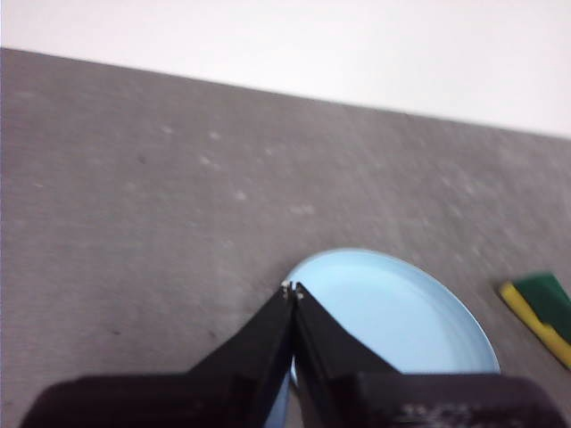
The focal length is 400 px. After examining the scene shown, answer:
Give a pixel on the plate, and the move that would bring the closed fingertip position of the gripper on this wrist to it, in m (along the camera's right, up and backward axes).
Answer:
[401,312], offset (0.108, -0.070, -0.269)

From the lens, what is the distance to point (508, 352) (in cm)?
40.4

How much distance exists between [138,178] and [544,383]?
46.8cm

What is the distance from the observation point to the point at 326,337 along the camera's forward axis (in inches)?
3.65

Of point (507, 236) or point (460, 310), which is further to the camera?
point (507, 236)

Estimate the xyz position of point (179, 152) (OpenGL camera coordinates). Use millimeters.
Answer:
(-146, 80, -526)

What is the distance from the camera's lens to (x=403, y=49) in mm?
769

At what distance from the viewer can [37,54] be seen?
24.98 inches

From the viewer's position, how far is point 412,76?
809 millimetres

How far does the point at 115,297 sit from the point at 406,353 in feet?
0.841

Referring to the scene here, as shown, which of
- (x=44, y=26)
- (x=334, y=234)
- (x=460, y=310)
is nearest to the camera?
(x=460, y=310)

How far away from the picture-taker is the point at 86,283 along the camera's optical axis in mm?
339

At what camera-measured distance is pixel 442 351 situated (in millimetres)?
377

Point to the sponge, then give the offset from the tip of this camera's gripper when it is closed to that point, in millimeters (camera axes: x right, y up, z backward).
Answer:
(541, 312), offset (264, -77, -299)

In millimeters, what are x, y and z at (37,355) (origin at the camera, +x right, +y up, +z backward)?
(-179, -99, -285)

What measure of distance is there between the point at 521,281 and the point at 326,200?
0.245 meters

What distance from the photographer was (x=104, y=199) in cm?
42.3

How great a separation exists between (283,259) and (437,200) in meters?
0.298

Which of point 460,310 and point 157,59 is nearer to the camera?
point 460,310
